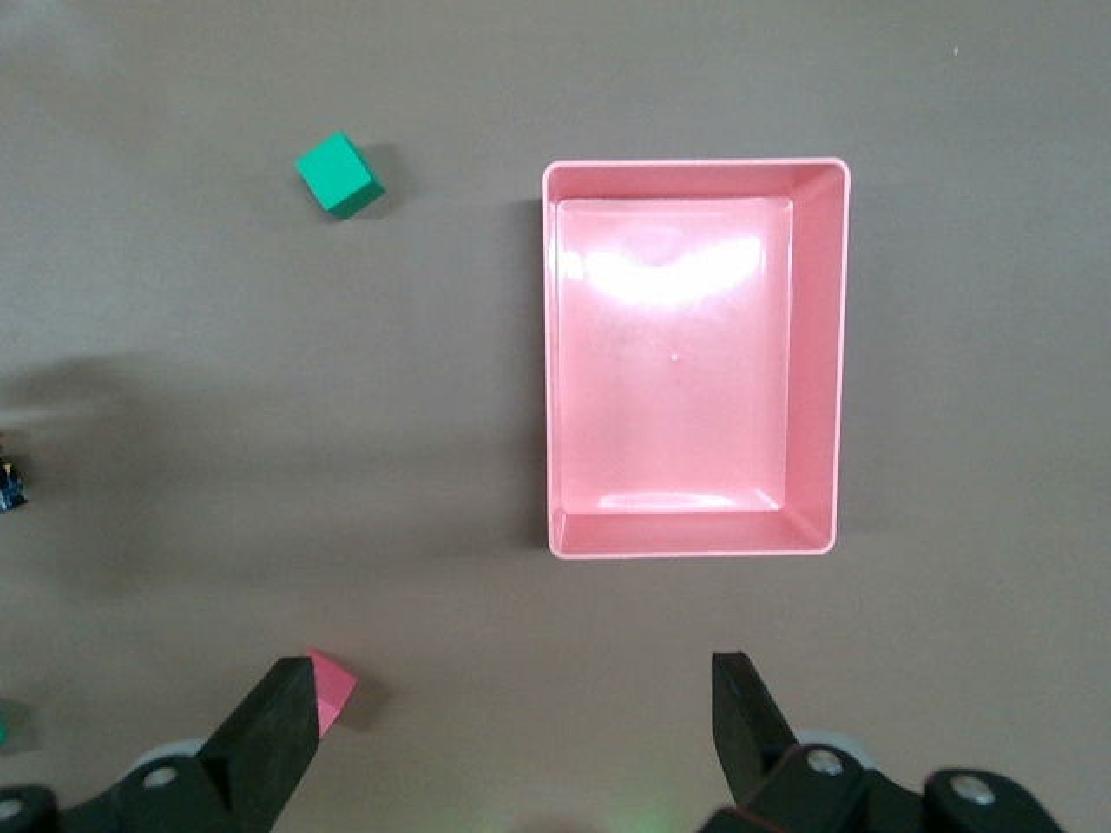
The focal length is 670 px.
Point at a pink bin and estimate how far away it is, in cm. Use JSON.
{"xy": [696, 273], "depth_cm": 62.9}
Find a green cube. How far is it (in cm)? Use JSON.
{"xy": [341, 181], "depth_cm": 57.1}
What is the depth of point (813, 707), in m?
0.691
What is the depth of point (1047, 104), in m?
0.604
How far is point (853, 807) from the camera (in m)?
0.095
